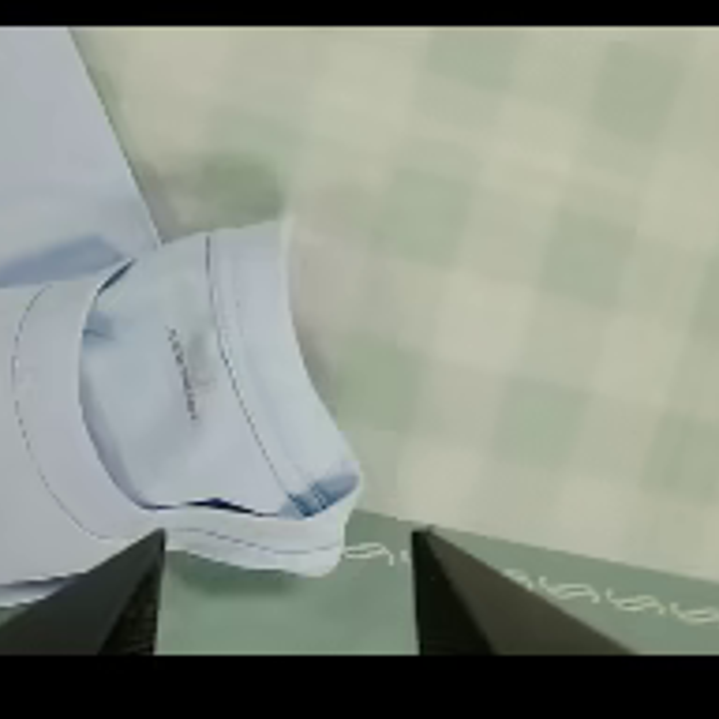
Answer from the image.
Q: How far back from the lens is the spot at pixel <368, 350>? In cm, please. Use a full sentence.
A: From the viewpoint of this photo, the spot at pixel <368, 350> is 40.2 cm away.
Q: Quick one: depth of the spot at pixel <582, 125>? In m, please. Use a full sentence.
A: The spot at pixel <582, 125> has a depth from the camera of 0.424 m.
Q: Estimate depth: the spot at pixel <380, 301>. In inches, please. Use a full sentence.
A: The range from the camera to the spot at pixel <380, 301> is 15.8 in.
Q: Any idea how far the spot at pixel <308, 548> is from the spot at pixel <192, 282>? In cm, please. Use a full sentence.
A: The straight-line distance between the spot at pixel <308, 548> and the spot at pixel <192, 282> is 12.6 cm.
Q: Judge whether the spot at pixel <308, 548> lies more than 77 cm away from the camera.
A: nope
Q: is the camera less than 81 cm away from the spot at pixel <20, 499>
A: yep
